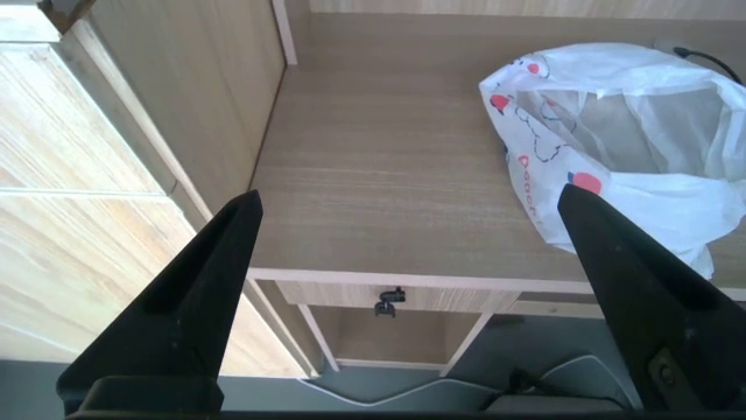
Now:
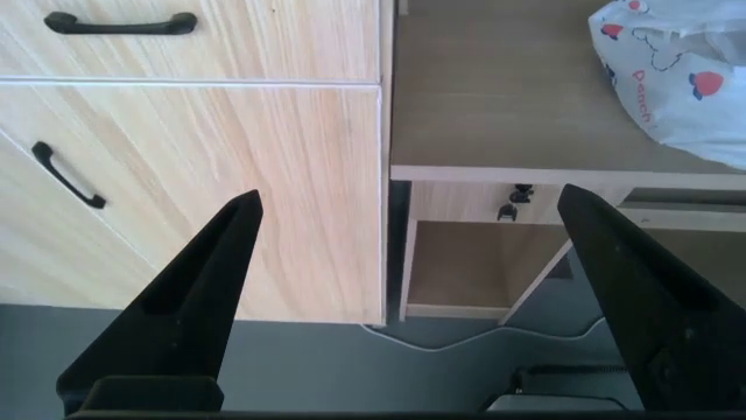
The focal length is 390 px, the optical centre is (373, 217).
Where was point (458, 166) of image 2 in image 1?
[307, 268]
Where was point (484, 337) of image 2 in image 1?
[424, 390]
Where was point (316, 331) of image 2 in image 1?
[246, 381]
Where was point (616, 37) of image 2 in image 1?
[502, 112]
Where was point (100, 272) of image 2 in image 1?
out of view
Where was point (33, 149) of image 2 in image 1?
out of view
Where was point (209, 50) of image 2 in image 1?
out of view
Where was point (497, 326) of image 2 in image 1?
[438, 377]
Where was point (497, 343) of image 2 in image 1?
[437, 397]
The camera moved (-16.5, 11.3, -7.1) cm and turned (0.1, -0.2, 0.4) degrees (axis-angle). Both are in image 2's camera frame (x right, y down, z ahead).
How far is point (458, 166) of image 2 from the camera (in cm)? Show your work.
Same point in image 1: (307, 268)
Lens distortion: small
With the camera's turn undone = (307, 268) rotated by (-0.1, 0.2, -0.4) degrees = (309, 269)
Disparity in x = 309 - 458 = -149 px
Pixels from centre = 309 - 373 = -64 px
Depth = (focal length × move right - pixels from centre × move ahead) / disparity = (390 × (-16.5) - (-64) × (-7.1)) / (-149) = (-6435 - 454.4) / (-149) = -6889.4 / (-149) = 46.2 cm
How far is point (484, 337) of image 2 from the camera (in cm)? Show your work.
Same point in image 1: (424, 390)
Lens distortion: small
With the camera's turn undone = (424, 390) rotated by (-0.1, 0.2, -0.4) degrees = (427, 391)
Disparity in x = 427 - 484 = -57 px
Pixels from centre = 427 - 373 = 54 px
Depth = (focal length × move right - pixels from centre × move ahead) / disparity = (390 × (-16.5) - 54 × (-7.1)) / (-57) = (-6435 - (-383.4)) / (-57) = -6051.6 / (-57) = 106.2 cm
